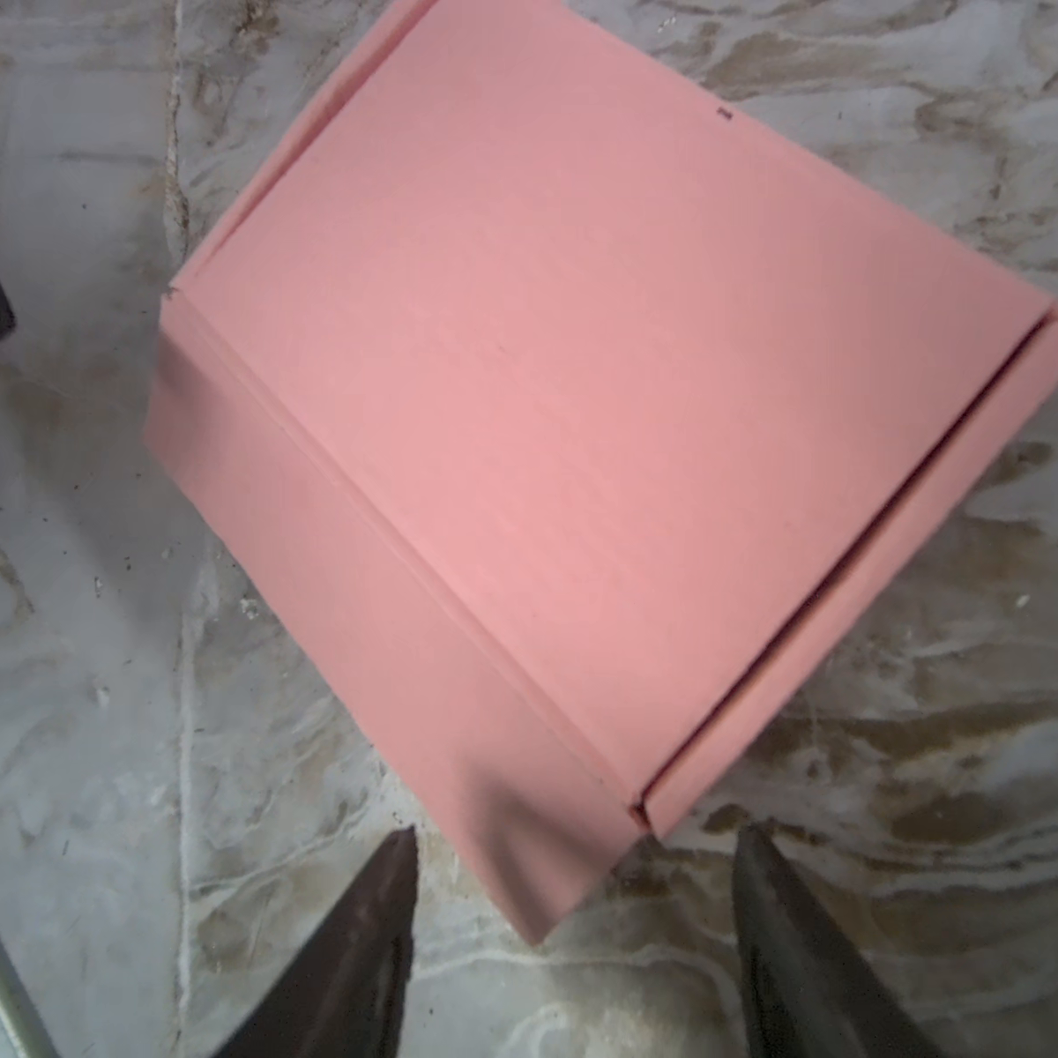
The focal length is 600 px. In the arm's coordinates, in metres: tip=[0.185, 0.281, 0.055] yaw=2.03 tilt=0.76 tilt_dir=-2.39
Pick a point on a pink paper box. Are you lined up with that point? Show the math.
Pink paper box: pixel (585, 391)
Where the gripper would land, going straight down: (572, 856)
Offset right in the image ≈ 0.005 m
Offset up in the image ≈ 0.075 m
Image right, in the arm's axes = (cos(yaw), sin(yaw)) = (cos(2.03), sin(2.03)) = (-0.443, 0.896)
Image up, in the arm's axes = (-sin(yaw), cos(yaw)) = (-0.896, -0.443)
Move = offset right · image right + offset up · image up = 0.005 · (-0.443, 0.896) + 0.075 · (-0.896, -0.443) = (-0.069, -0.029) m
New position = tip + move = (0.185, 0.281) + (-0.069, -0.029) = (0.116, 0.252) m
Length of the move = √((-0.069)² + (-0.029)²) = 0.075 m
Lined up (within 0.02 m)? 0.075 ≥ 0.02, so no
